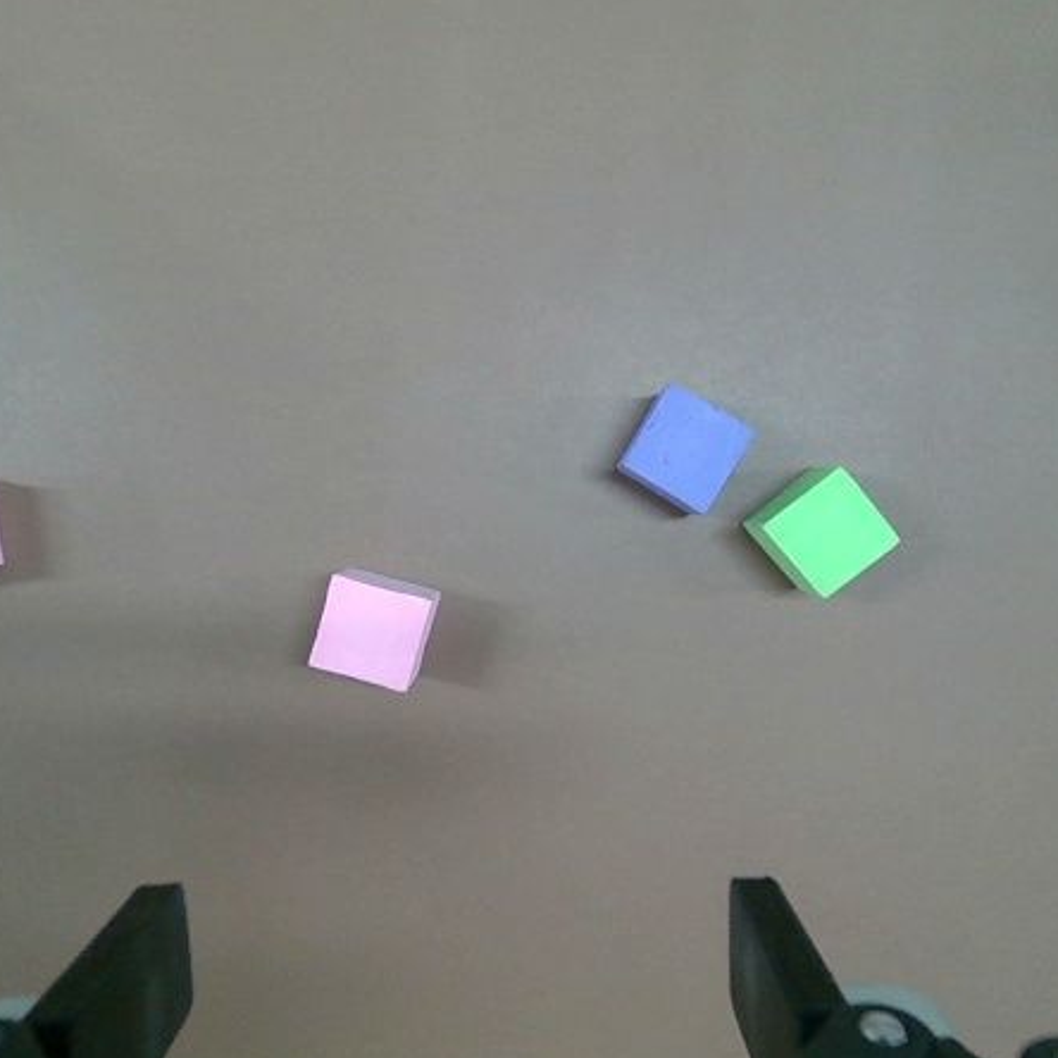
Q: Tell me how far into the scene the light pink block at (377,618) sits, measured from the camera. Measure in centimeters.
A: 56.0 centimeters
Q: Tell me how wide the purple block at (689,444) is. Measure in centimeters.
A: 6.0 centimeters
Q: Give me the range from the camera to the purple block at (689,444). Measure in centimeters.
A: 54.9 centimeters
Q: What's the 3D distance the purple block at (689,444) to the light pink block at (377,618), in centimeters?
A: 21.4 centimeters
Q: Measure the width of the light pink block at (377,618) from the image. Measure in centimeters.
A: 6.4 centimeters
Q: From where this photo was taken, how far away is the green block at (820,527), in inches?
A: 21.7 inches
